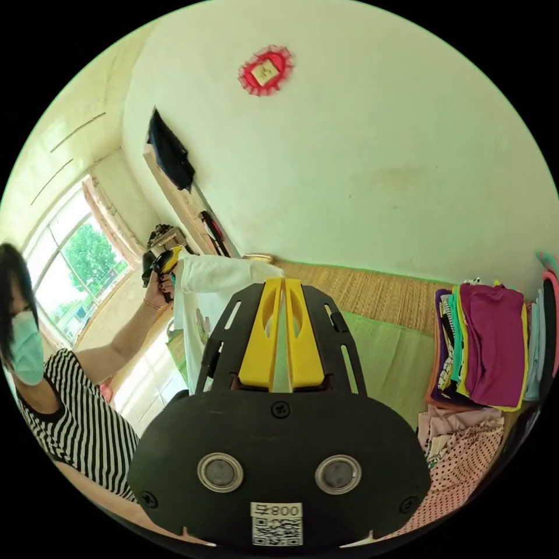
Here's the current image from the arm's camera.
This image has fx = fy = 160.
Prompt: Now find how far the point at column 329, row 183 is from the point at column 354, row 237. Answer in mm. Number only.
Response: 279

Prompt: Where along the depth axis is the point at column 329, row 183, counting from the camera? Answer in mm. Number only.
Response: 612

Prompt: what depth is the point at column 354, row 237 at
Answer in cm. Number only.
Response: 72.9

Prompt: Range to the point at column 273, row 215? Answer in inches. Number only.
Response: 37.4

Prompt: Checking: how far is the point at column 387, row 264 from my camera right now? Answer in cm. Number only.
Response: 70.8

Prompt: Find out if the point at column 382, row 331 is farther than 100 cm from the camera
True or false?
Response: false

